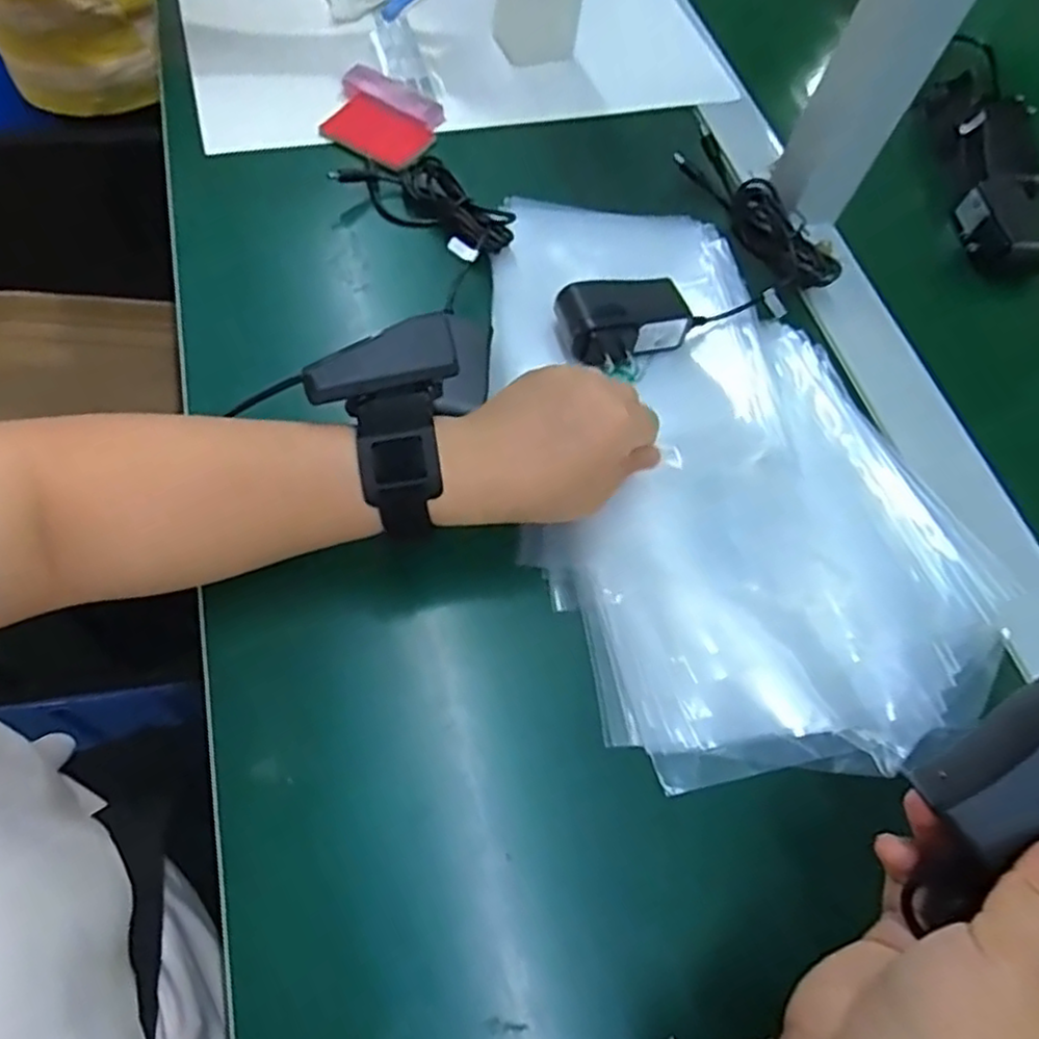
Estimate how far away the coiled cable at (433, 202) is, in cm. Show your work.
Edges: (329, 175), (512, 239)
Physical size ≈ 12.9 cm
Size in the image = √((512 - 329)² + (239 - 175)²) = 194 px
Focal length ≈ 720 px
Depth = focal length × physical size / size in the image = 720 × 12.9 / 194 = 47.9 cm
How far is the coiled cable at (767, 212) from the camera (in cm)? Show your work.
Edges: (701, 135), (830, 285)
Physical size ≈ 13.4 cm
Size in the image = √((830 - 701)² + (285 - 135)²) = 198 px
Depth = focal length × physical size / size in the image = 720 × 13.4 / 198 = 48.7 cm
